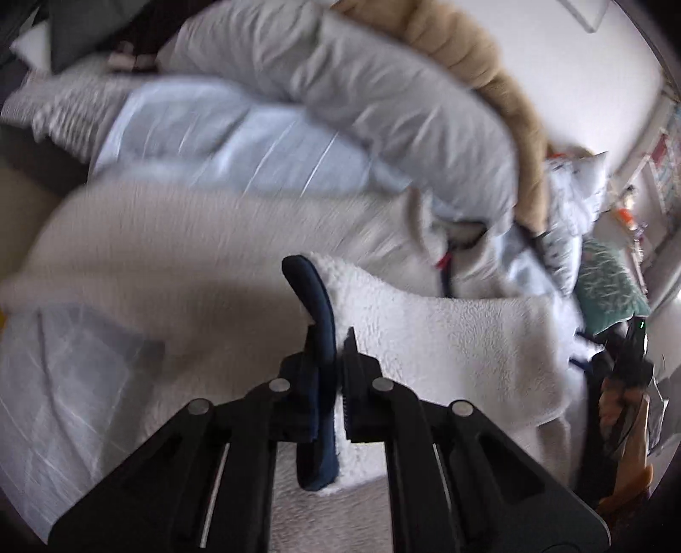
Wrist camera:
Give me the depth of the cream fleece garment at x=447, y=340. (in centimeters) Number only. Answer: 24
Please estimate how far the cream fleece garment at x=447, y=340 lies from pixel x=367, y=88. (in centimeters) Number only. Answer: 40
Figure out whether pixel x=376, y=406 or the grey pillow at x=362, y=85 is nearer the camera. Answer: pixel x=376, y=406
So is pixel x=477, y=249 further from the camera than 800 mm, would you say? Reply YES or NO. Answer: NO.
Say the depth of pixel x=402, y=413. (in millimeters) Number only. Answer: 66
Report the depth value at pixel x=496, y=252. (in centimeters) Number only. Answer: 37
